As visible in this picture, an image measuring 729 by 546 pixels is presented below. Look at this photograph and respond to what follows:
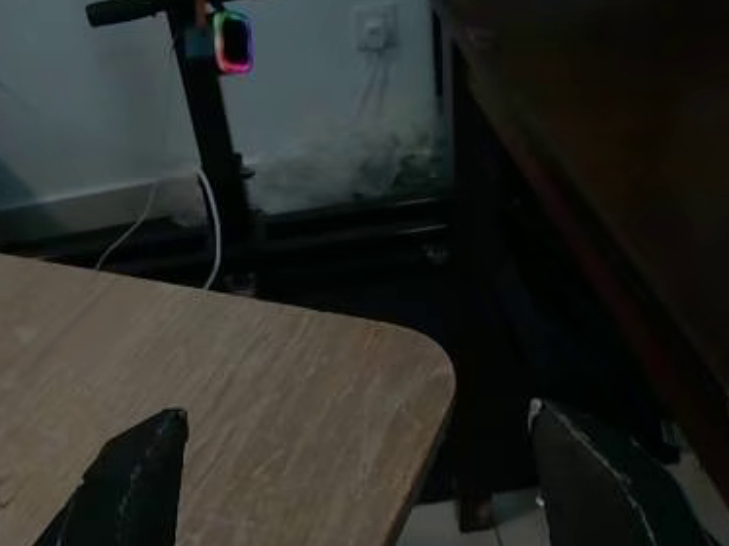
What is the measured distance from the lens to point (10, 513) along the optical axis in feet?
0.715

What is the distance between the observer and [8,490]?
226 millimetres

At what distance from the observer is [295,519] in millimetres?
208

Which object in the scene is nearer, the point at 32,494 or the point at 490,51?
the point at 32,494

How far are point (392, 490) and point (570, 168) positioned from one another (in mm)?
216

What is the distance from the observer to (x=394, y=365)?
25.3cm

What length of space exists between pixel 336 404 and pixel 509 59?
325 millimetres

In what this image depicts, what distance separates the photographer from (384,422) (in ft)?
0.764

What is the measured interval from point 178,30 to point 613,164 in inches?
33.32

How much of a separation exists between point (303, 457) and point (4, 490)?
89 millimetres

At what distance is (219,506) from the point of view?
214 mm

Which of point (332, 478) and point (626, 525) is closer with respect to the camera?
point (626, 525)

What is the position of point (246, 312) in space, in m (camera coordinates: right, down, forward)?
(-0.042, 0.015, 0.284)

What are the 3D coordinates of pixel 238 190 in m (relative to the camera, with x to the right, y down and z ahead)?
(-0.192, -0.124, 1.233)

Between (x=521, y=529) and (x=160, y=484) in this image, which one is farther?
(x=521, y=529)

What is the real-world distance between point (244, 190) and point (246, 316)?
0.984 metres

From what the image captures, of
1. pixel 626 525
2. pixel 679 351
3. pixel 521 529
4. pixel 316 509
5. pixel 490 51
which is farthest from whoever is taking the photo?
pixel 521 529

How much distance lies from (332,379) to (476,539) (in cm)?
83.8

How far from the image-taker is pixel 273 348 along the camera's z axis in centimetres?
26.6

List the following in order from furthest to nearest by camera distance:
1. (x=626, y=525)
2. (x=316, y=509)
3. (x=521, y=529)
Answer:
(x=521, y=529) → (x=316, y=509) → (x=626, y=525)

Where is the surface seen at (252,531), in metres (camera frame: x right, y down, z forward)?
(-0.029, 0.068, 0.206)

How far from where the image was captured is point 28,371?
27.1cm

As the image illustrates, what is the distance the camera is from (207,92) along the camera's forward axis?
1137 millimetres
